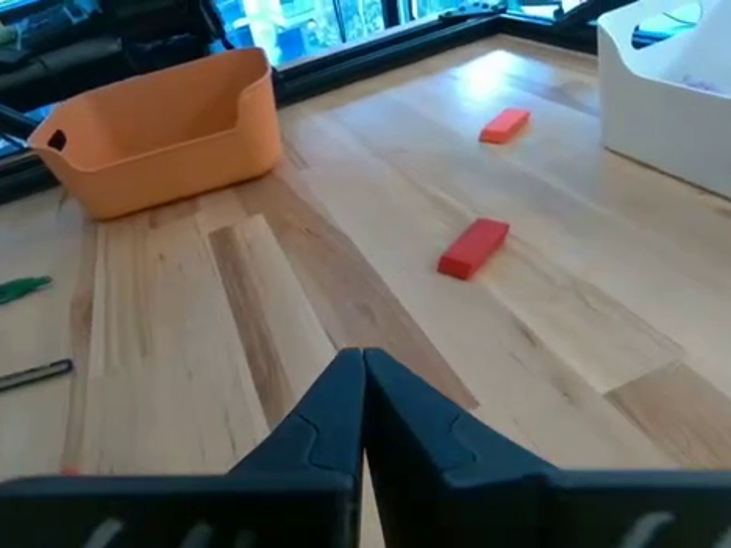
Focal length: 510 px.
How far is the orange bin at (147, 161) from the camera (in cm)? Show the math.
Real span ≈ 18.3 cm
Edges: (50, 168), (274, 105)
Span in pixels = √((274 - 50)² + (168 - 105)²) = 233 px
Depth = focal length · real span / span in pixels = 510 · 18.3 / 233 = 40.1 cm
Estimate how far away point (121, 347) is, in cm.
30.0
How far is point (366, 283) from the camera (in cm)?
29.6
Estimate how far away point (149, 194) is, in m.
0.424
